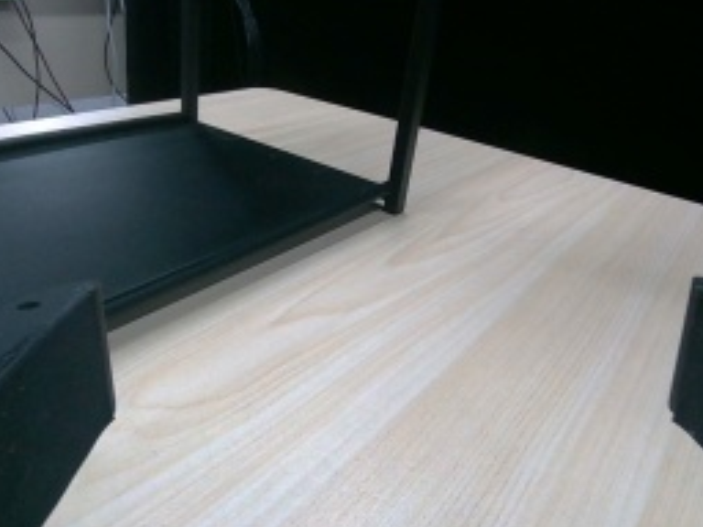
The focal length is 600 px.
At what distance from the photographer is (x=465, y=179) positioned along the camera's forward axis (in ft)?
1.554

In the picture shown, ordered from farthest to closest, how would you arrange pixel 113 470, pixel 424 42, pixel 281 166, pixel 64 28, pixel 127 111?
1. pixel 64 28
2. pixel 127 111
3. pixel 281 166
4. pixel 424 42
5. pixel 113 470

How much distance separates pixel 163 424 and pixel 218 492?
3.6 centimetres

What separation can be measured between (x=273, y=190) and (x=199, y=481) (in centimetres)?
22.6

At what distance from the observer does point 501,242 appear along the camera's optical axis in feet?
1.229

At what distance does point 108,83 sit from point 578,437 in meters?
1.786

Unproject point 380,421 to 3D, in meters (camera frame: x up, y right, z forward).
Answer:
(-0.058, 0.011, 0.221)

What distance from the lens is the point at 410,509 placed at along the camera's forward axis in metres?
0.186

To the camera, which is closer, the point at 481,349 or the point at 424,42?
the point at 481,349

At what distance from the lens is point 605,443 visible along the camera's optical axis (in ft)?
0.735

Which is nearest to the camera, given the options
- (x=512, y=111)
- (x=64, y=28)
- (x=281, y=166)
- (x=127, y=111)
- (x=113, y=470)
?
(x=113, y=470)

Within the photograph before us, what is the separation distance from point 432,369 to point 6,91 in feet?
5.323

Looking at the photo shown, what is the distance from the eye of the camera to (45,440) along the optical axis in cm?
7.3

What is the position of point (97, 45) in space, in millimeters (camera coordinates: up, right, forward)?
(613, -713, 1639)

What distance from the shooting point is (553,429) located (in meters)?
0.227

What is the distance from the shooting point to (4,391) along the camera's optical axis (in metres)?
0.065

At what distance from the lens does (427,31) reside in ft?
1.079

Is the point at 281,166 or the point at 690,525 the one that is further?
the point at 281,166

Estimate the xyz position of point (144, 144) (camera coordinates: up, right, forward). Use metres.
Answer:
(0.089, -0.155, 0.439)

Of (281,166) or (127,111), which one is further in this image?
(127,111)

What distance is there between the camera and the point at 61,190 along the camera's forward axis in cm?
34.8

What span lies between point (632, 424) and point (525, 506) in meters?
0.071

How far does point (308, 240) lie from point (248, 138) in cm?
16.9
